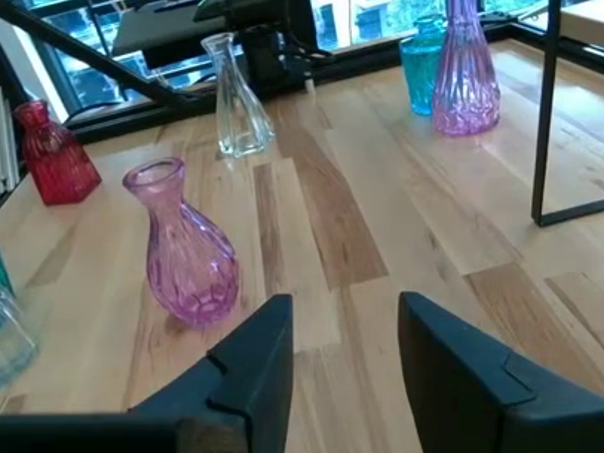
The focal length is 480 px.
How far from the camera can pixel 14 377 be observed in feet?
1.076

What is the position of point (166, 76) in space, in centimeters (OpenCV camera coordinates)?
(-29.5, -32.7, 105.1)

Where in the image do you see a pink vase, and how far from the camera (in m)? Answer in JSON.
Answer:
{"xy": [183, 245], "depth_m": 0.302}

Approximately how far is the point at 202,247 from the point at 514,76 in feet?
1.558

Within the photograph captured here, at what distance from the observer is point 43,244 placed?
48.5cm

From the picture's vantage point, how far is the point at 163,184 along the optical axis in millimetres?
281

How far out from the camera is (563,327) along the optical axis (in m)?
0.270

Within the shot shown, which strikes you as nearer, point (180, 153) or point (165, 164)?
point (165, 164)

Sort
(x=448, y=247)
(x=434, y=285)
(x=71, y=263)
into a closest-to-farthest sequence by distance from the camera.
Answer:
1. (x=434, y=285)
2. (x=448, y=247)
3. (x=71, y=263)

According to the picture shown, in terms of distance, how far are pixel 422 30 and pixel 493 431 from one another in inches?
20.64

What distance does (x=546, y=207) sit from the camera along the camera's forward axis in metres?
0.363

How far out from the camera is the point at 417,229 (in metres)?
0.374

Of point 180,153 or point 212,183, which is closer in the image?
point 212,183

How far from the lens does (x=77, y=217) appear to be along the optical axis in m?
0.518

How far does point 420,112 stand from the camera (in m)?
0.554

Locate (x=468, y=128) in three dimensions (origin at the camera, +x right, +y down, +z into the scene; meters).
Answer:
(0.167, -0.098, 0.484)

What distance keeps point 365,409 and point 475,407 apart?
0.654ft

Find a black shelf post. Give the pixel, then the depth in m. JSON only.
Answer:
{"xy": [545, 112], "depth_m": 0.300}
